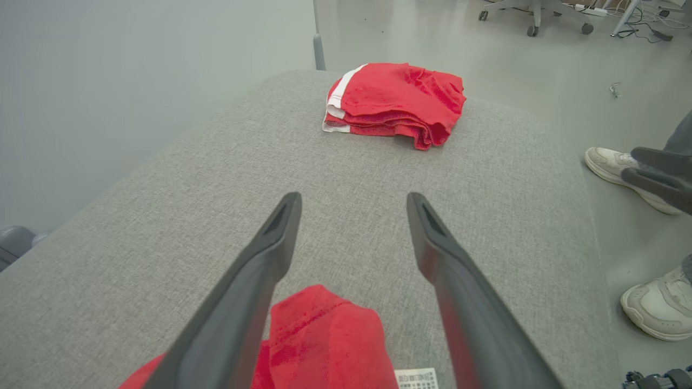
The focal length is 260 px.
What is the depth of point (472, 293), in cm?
6.8
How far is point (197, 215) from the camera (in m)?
0.235
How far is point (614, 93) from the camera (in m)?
1.102
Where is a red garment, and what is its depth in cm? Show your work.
Location: (390, 99)
Endpoints: (330, 90), (460, 115)
Span in the image = √((460 − 330)² + (115 − 90)²) = 132 px
True span ≈ 16.0 cm
Depth = focal length × true span ÷ span in the image = 260 × 16.0 ÷ 132 = 31.5 cm
